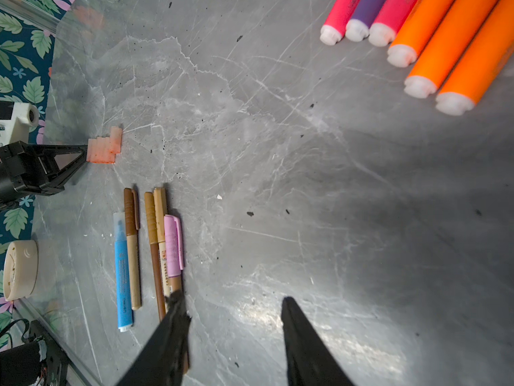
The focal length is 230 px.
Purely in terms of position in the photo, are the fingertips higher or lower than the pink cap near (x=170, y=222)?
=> lower
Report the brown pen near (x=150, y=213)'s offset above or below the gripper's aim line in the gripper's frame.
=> down 59 mm
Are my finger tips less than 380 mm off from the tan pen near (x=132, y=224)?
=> yes
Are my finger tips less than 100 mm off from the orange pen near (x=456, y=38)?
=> no
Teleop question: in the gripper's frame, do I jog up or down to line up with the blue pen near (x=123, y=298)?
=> down
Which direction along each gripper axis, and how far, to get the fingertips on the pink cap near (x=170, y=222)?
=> left 60 mm, down 55 mm, forward 130 mm
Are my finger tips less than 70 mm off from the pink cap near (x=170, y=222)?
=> no
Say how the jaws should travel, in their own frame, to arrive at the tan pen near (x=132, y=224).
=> left 120 mm, down 85 mm, forward 169 mm
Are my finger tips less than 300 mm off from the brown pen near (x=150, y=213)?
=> yes
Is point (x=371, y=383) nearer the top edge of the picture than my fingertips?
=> no
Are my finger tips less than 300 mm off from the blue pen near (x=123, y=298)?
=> yes
